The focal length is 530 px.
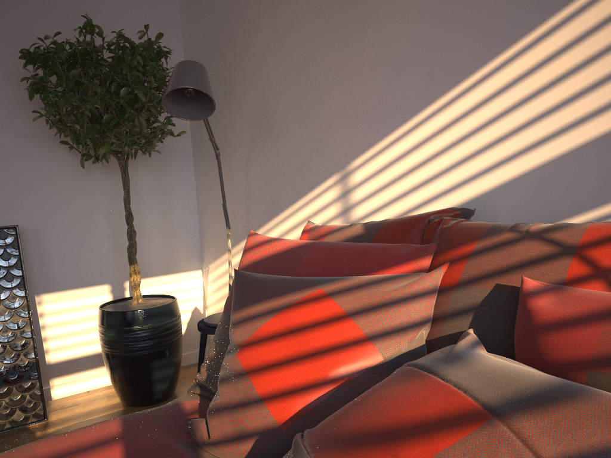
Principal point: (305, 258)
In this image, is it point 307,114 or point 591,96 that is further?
point 307,114

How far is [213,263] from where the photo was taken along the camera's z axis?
336cm

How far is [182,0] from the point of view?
3.24 meters

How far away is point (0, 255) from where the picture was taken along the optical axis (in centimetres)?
267

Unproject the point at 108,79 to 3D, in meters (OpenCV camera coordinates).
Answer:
(-0.95, -0.87, 2.56)

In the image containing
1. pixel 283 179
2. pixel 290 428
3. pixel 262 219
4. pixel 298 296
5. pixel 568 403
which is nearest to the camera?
pixel 568 403

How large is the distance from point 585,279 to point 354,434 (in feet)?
2.11

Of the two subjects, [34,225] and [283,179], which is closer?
[283,179]

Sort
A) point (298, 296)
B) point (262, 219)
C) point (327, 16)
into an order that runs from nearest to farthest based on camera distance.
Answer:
point (298, 296) < point (327, 16) < point (262, 219)

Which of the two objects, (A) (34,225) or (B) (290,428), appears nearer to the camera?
(B) (290,428)

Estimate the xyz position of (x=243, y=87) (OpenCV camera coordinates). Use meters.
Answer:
(-0.33, -0.90, 2.79)

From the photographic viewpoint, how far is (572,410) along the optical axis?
0.68m

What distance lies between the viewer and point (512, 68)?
1.54 meters

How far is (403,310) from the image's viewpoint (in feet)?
4.12

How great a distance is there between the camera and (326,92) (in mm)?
2246

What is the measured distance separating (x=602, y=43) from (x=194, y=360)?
291 centimetres

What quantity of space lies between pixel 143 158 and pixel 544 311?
274cm

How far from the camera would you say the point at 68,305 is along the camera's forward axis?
3039 millimetres

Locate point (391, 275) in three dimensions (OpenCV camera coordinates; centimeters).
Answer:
(22, 4, 138)

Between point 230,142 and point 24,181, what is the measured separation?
113 cm

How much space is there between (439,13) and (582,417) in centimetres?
146

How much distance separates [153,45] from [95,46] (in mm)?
315

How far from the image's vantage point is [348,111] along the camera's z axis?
7.04 feet
